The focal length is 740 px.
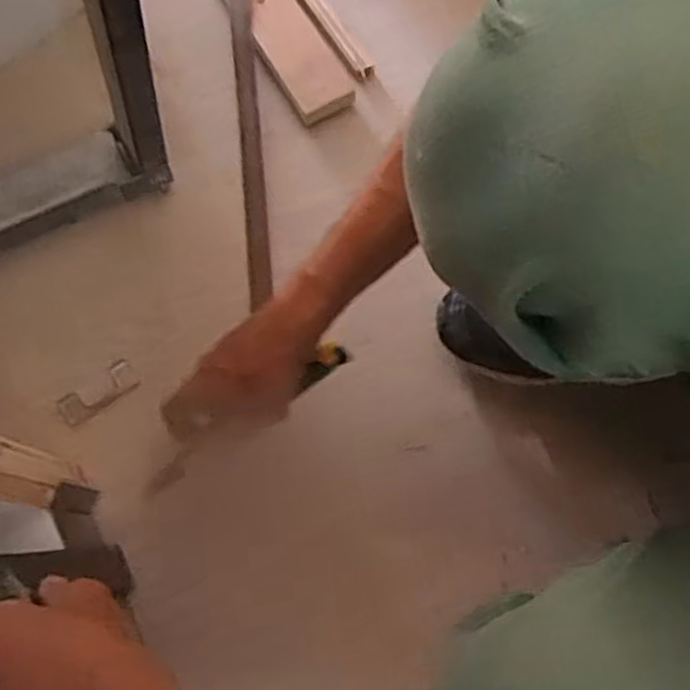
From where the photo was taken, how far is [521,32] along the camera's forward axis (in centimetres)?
18.5

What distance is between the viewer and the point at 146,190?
63.5 centimetres

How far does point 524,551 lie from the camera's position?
1.834 feet

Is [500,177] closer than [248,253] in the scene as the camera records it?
Yes

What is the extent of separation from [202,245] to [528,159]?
49.1cm

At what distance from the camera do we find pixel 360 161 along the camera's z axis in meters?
0.678

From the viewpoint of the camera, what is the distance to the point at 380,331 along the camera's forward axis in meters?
0.581

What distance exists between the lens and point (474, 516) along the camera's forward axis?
57.1 cm

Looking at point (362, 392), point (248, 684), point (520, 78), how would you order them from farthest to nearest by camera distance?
point (362, 392)
point (248, 684)
point (520, 78)

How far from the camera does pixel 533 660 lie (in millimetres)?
218

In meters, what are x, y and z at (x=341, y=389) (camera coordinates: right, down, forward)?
(-0.003, 0.035, 0.585)

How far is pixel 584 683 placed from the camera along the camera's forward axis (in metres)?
0.208

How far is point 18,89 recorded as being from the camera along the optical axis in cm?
70.0

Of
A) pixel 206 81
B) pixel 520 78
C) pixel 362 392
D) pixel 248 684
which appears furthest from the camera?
pixel 206 81

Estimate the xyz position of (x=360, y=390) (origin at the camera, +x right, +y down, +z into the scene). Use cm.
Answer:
(1.3, 3.6, 58.5)

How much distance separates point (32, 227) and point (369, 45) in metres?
0.342

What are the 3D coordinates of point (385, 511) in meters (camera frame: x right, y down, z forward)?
(0.031, 0.129, 0.575)

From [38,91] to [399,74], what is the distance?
1.133 ft

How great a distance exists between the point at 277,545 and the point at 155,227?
287 millimetres

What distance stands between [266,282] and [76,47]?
11.90 inches

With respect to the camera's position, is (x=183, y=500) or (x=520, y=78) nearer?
(x=520, y=78)

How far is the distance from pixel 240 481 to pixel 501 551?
0.206 metres
